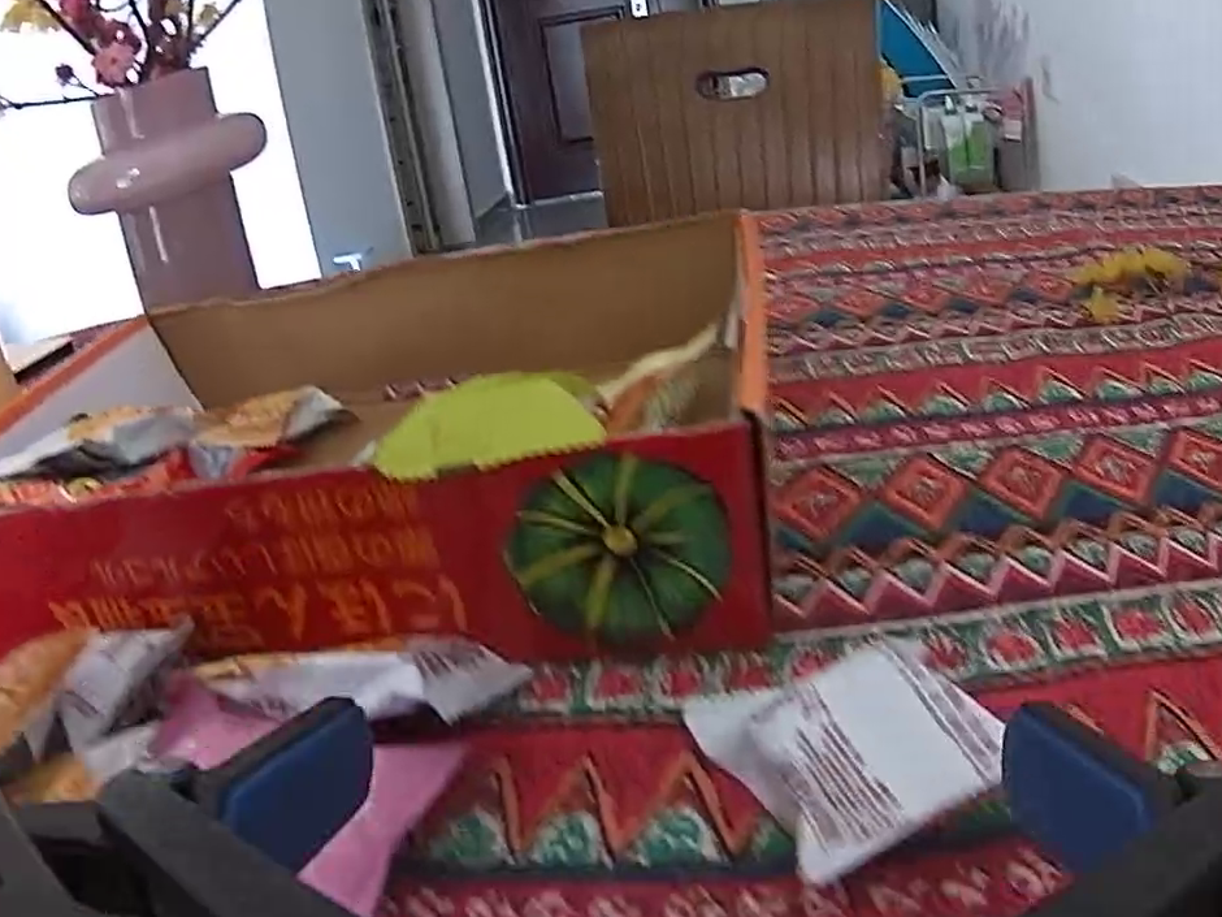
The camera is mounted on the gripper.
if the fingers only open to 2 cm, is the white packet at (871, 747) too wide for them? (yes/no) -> yes
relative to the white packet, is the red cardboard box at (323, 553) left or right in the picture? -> left
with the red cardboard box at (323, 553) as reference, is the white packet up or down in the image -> down
